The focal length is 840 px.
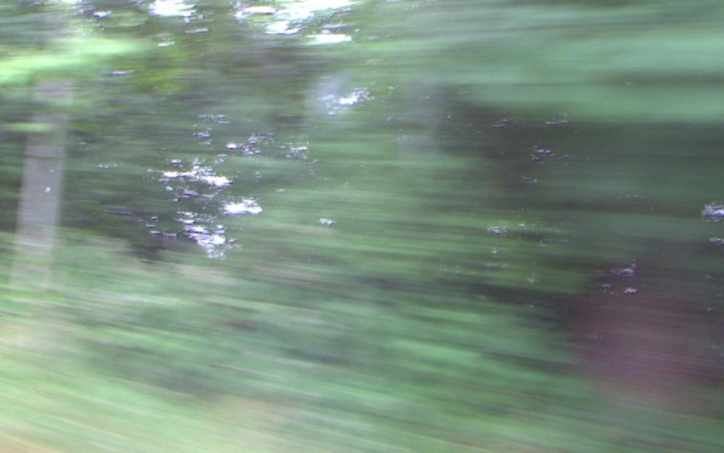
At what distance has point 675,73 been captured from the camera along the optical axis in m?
3.10

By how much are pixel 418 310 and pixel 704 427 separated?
182cm

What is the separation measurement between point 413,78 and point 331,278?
152cm

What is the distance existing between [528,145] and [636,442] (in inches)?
73.2

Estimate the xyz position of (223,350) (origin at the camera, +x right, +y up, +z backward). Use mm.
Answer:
(-997, -855, -5929)

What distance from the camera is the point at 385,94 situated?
6467 mm

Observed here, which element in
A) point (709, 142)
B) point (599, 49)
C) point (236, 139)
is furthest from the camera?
point (236, 139)

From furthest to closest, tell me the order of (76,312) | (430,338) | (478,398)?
(76,312) > (430,338) > (478,398)

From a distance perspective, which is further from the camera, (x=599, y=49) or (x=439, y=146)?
(x=439, y=146)

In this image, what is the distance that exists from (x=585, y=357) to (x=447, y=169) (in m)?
2.05

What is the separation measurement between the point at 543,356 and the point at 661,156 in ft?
7.37

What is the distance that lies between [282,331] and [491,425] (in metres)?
1.67

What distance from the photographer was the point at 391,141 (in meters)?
7.00

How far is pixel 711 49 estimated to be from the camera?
2983 millimetres

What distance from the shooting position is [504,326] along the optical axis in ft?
17.3

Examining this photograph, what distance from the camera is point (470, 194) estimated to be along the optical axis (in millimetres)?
5446

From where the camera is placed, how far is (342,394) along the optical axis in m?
4.74

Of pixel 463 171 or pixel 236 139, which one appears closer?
pixel 463 171

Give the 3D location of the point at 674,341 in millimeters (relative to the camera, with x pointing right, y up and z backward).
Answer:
(1782, -651, -5164)

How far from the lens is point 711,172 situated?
11.4 ft

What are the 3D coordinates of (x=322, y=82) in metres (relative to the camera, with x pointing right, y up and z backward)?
(-0.57, 1.87, -11.48)

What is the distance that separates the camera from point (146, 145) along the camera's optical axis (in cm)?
1115

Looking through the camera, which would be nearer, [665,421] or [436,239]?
[665,421]
